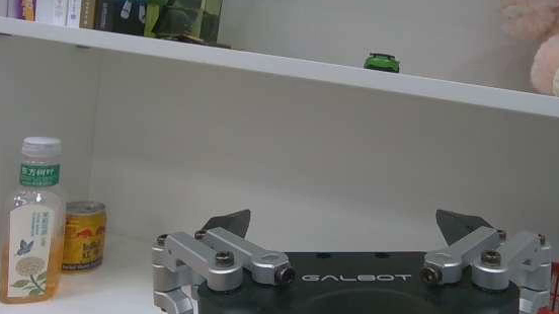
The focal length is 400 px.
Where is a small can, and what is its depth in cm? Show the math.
Position in the image: (84, 239)
Edges: (81, 271), (87, 201)
Size in the image = √((87 - 81)² + (271 - 201)²) = 70 px
Physical size ≈ 9.9 cm
Depth = focal length · physical size / size in the image = 400 · 9.9 / 70 = 56.6 cm
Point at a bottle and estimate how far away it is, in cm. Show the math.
Position in the image: (34, 209)
Edges: (28, 302), (38, 138)
Size in the image = √((38 - 28)² + (302 - 138)²) = 164 px
Physical size ≈ 20.4 cm
Depth = focal length · physical size / size in the image = 400 · 20.4 / 164 = 49.8 cm
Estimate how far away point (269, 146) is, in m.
0.66
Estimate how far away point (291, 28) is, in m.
0.64
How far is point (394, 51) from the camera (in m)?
0.61
